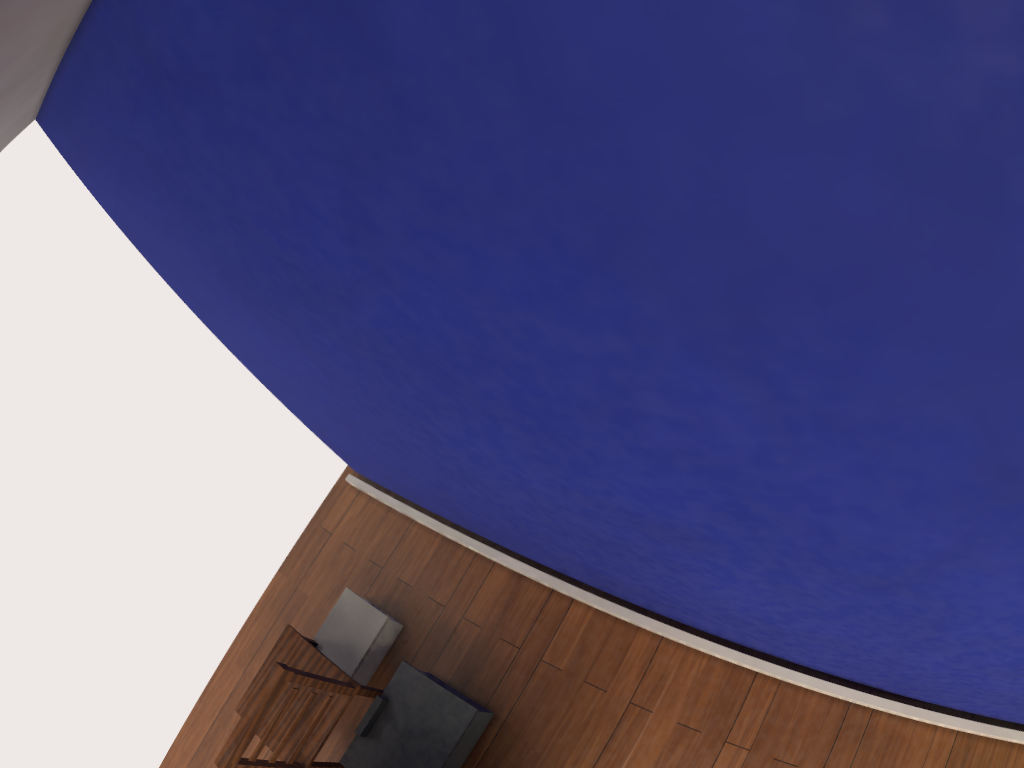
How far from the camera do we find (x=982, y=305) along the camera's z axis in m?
0.379

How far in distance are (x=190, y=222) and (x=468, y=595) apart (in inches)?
92.88

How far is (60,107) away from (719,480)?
2270 millimetres

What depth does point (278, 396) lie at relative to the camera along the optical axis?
2.840 metres

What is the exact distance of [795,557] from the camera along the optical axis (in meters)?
1.080

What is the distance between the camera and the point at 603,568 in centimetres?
212.5

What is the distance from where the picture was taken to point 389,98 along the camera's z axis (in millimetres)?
593

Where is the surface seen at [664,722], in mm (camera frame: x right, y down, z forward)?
(729, 1619, 2076)

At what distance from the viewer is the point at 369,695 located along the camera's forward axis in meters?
2.335

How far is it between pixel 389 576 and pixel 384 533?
0.307m

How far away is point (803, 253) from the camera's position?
480 millimetres

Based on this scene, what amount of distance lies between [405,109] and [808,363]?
609mm

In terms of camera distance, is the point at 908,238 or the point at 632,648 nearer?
the point at 908,238

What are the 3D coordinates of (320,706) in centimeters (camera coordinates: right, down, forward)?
(-96.2, 162.0, 217.0)

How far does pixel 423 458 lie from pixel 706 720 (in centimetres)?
182.2

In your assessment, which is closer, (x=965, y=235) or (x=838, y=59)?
(x=838, y=59)

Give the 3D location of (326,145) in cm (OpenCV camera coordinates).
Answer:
(-29.3, -37.6, 73.4)

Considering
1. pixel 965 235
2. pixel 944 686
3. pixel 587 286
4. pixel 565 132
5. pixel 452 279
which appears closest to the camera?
pixel 965 235

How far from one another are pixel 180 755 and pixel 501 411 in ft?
12.175

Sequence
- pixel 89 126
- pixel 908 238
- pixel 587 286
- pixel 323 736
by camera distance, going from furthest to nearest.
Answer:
pixel 323 736 → pixel 89 126 → pixel 587 286 → pixel 908 238

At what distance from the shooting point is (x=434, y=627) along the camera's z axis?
2743 millimetres

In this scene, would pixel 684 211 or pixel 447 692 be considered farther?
pixel 447 692

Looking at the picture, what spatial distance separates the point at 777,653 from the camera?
200.7 cm
